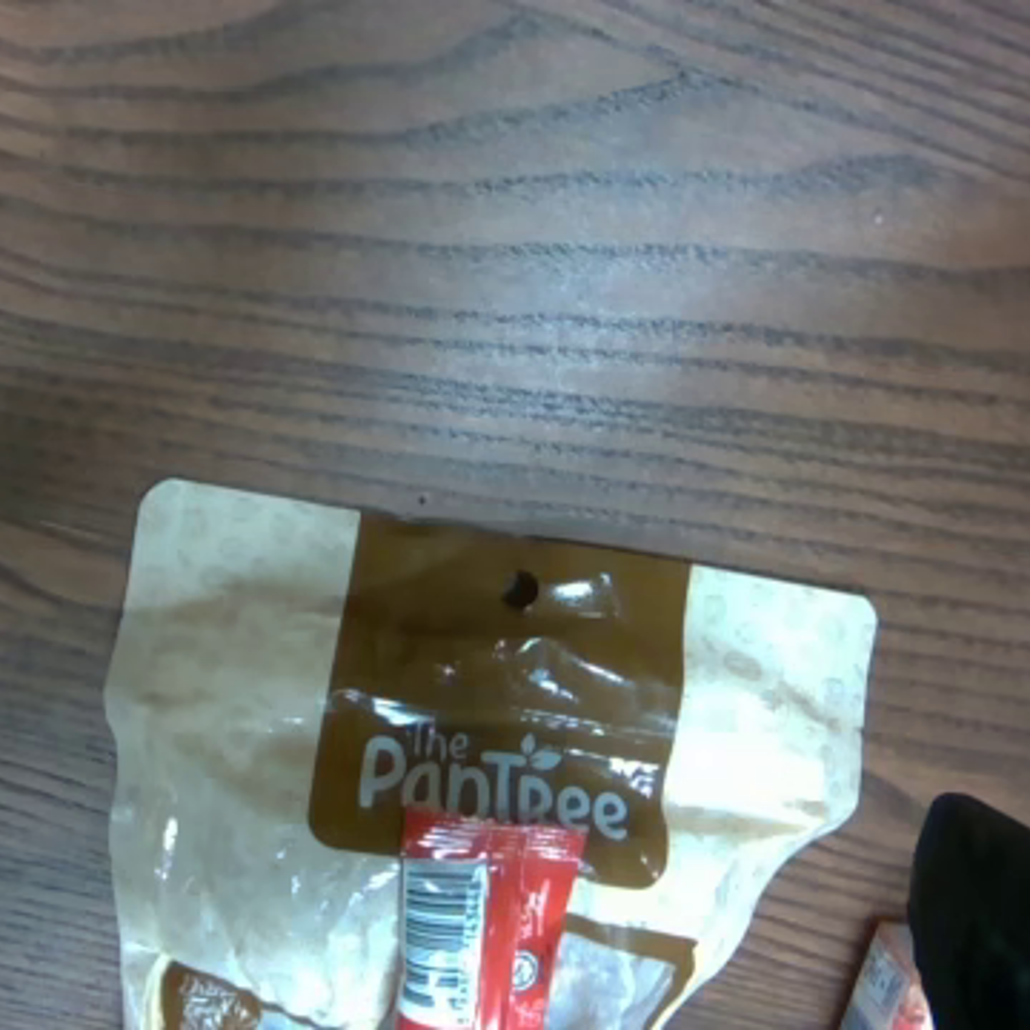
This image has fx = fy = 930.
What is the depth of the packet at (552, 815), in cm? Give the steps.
True size: about 13.8 cm
Edge pixels: (120, 748), (789, 853)
Size in pixels = sqrt((789 - 120)^2 + (853 - 748)^2) = 677 px
Distance from the camera = focal length * true size / size in pixels = 930 * 13.8 / 677 = 19.0 cm
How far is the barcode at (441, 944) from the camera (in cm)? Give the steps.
True size: about 1.4 cm
Edge pixels: (403, 942), (480, 946)
Size in pixels = sqrt((480 - 403)^2 + (946 - 942)^2) = 77 px
Distance from the camera = focal length * true size / size in pixels = 930 * 1.4 / 77 = 16.9 cm
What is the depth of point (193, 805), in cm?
18.1
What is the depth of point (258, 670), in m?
0.180
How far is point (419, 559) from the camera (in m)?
0.187
